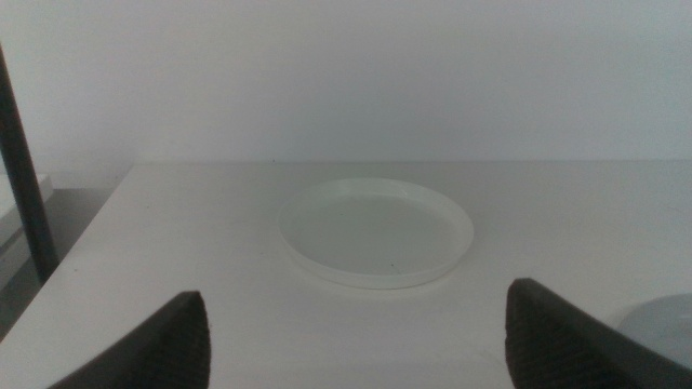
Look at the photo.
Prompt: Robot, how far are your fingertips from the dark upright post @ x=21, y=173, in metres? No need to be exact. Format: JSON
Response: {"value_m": 0.39}

